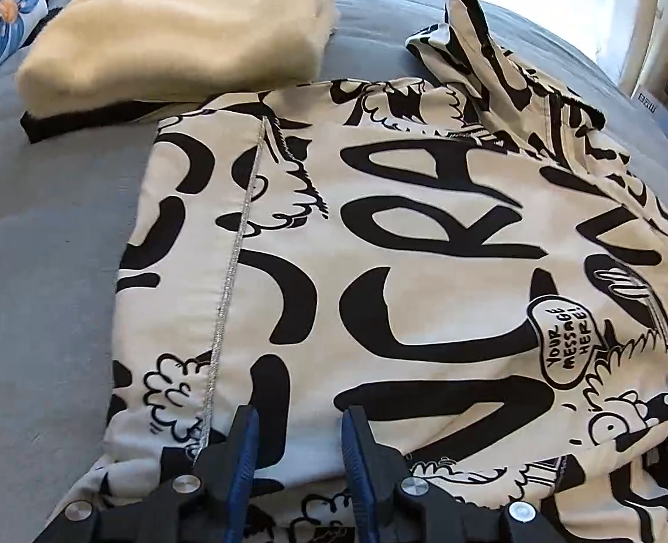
Q: distance the folded cream fleece at (180, 37) and the spot at pixel (569, 264)
Report lengths in cm. Digits only.
A: 31.7
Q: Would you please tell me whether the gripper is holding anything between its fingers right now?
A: No, the fingers are open.
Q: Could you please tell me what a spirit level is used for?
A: A spirit level is used to check whether a surface is perfectly horizontal or vertical.
Q: Tell me how far into the scene the folded cream fleece at (180, 37) sits, measured from the camera. Report lengths in cm. Digits only.
A: 22.9
Q: Work out how far the spot at pixel (467, 498) is from the camera's viewpoint. Report lengths in cm. Digits only.
A: 10.4
Q: Checking: how far is the spot at pixel (247, 243) from my camera right now in cm? Digits only.
A: 16.3
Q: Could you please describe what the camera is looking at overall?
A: A cream-coloured garment or cloth with bold black lettering and cartoon drawings lies spread over a grey-blue fabric surface. A folded, fluffy cream item sits behind it at the upper left, and bright light comes in at the upper right. The two dark fingers of a gripper reach in from the bottom edge.
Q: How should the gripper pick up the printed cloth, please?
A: Pinch a loose fold or edge of the fabric gently and lift it slowly so that it doesn't snag or stretch.
